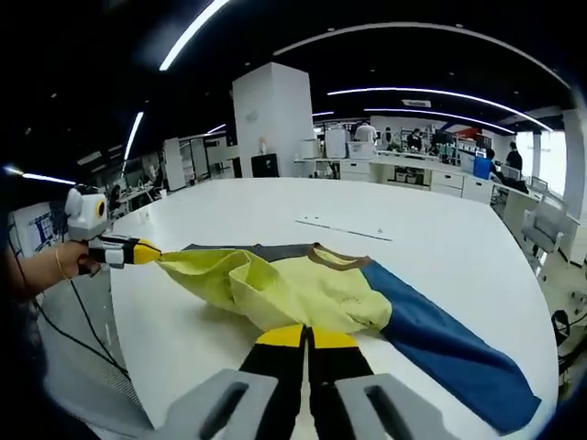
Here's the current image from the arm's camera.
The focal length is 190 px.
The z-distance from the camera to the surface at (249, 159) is 9.5 feet.
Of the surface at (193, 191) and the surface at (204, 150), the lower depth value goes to the surface at (193, 191).
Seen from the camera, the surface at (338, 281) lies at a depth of 1.1 feet.
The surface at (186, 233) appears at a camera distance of 2.0 feet.
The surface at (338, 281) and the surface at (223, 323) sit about 0.7 feet from each other.
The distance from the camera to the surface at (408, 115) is 15.1 feet.
